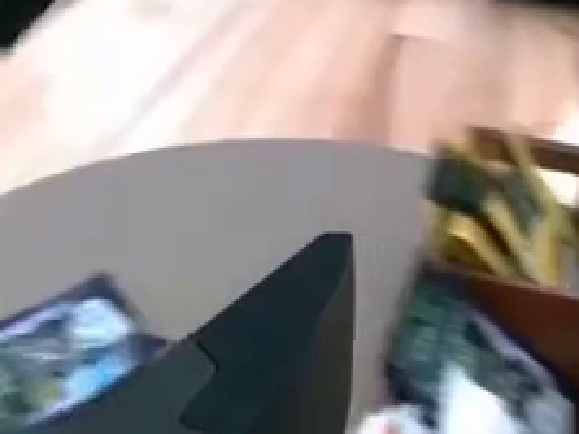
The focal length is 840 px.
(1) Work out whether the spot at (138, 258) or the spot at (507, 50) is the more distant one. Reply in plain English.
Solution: The spot at (507, 50), I'd say.
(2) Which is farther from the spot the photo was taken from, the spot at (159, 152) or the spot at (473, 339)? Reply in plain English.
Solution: The spot at (159, 152) is the more distant one.
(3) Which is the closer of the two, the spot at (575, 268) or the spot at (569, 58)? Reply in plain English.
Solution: The spot at (575, 268), by the look of it.
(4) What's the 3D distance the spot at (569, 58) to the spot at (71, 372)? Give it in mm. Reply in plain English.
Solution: Estimated: 411 mm.
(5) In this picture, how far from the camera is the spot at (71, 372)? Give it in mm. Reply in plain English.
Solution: That's 325 mm.
